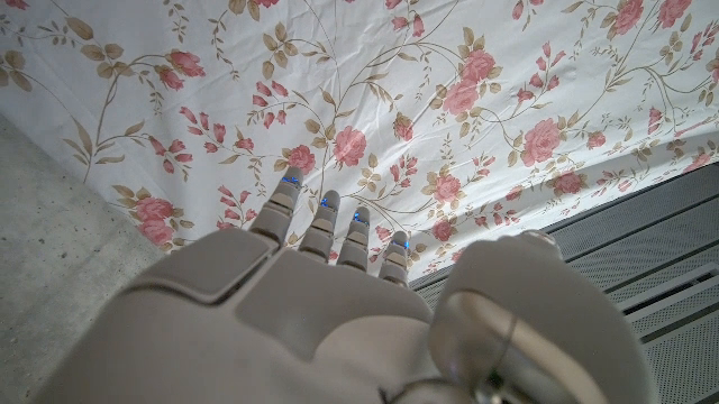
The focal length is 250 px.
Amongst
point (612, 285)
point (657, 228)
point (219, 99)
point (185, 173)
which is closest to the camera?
point (219, 99)

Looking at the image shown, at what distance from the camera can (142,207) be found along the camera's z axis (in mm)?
423

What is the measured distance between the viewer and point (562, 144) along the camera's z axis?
50.8 centimetres

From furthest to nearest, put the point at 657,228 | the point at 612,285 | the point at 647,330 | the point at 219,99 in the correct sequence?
the point at 657,228
the point at 612,285
the point at 647,330
the point at 219,99

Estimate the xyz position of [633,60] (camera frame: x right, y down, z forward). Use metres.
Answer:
(0.493, -0.255, 0.457)

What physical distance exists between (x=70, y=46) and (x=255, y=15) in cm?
22.6

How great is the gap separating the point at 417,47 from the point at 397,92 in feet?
0.21

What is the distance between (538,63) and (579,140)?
191 millimetres

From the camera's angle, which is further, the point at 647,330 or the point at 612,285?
the point at 612,285

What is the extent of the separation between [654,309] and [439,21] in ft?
4.79

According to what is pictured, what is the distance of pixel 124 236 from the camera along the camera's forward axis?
0.53m

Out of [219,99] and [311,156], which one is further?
[311,156]

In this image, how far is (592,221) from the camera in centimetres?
145.0

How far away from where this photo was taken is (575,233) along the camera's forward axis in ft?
4.65

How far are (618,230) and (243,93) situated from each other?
188.0cm

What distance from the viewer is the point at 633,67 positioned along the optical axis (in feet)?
1.52

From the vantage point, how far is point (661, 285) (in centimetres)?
111.5

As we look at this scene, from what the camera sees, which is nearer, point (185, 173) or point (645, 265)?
point (185, 173)

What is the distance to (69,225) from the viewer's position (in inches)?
17.45

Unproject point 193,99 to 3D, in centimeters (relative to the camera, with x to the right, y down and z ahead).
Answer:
(-24.6, -14.9, 36.1)

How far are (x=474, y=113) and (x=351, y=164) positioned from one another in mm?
239

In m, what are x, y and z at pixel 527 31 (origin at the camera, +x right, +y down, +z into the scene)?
(0.264, -0.267, 0.403)

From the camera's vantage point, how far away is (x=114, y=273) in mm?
488
